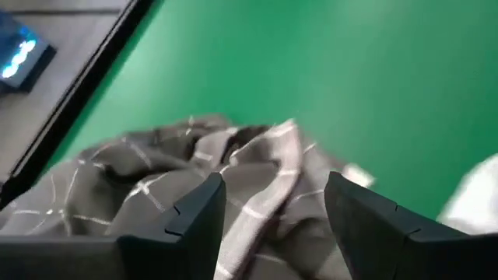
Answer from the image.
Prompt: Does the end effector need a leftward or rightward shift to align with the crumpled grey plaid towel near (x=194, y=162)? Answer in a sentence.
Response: The answer is left.

